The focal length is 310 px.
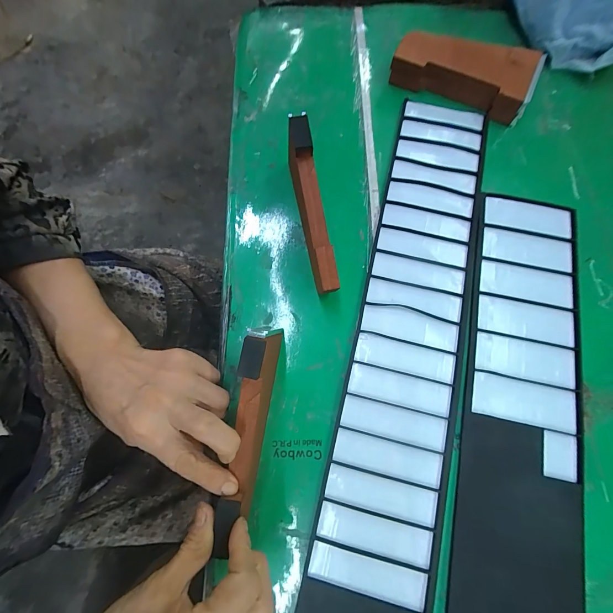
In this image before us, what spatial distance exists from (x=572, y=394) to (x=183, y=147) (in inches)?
53.44

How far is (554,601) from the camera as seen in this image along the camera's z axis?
0.23 m

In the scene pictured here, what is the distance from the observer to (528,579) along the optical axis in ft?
0.78

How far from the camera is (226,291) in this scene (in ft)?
0.99

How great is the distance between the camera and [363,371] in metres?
0.28

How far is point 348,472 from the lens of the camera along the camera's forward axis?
258mm

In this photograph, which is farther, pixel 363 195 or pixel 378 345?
pixel 363 195

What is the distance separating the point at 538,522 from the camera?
24.6 centimetres

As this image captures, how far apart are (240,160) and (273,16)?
22.9 centimetres

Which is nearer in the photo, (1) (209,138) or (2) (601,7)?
(2) (601,7)

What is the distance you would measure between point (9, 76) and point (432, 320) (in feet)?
6.13

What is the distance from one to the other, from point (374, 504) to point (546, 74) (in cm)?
51.5

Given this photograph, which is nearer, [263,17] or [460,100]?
[460,100]

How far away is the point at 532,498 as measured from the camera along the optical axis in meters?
0.25

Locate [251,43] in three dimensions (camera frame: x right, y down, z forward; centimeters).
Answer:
(-6.9, -33.1, 39.1)

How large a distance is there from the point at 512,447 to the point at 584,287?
17.1 cm

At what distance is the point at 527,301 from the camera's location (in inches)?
11.63

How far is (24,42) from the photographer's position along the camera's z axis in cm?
128.6

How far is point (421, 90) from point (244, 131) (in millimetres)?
215

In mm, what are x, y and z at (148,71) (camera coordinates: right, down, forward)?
(-657, -980, 1295)

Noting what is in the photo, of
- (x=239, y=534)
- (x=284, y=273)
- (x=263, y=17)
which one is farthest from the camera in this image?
(x=263, y=17)

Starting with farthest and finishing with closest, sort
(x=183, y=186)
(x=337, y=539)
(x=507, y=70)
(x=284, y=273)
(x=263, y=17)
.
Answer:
(x=183, y=186) → (x=263, y=17) → (x=507, y=70) → (x=284, y=273) → (x=337, y=539)

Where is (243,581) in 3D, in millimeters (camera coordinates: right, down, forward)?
(-35, 151, 171)
